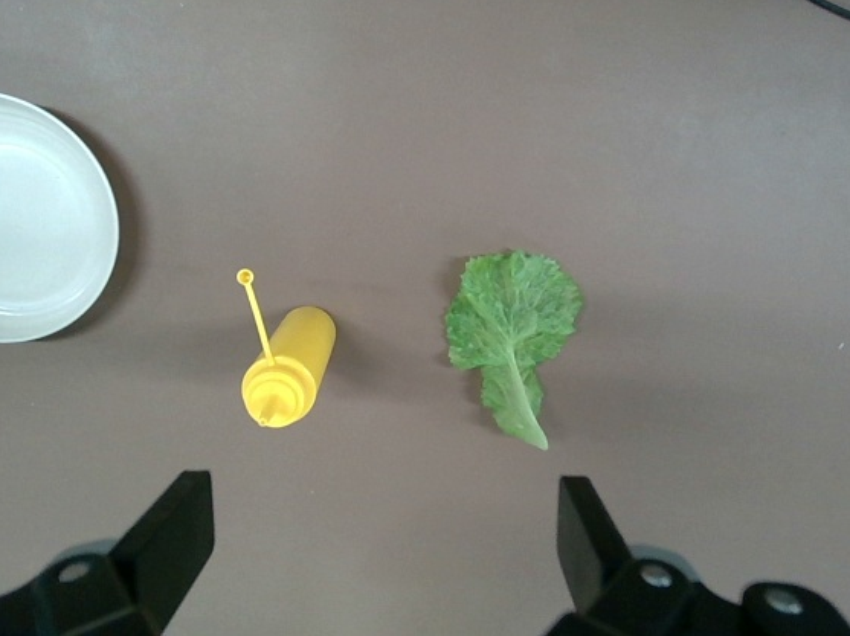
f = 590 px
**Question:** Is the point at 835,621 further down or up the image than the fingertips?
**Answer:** down

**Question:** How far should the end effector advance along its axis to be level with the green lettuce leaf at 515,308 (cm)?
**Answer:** 33.9 cm

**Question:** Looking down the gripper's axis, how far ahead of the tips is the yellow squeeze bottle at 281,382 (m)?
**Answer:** 0.201 m

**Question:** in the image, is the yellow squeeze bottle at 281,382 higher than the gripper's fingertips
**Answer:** yes

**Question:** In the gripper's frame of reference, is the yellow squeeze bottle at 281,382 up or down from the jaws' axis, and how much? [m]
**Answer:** down by 0.031 m

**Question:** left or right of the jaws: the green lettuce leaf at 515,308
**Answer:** right

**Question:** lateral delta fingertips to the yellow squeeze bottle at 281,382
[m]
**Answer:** left by 0.079 m

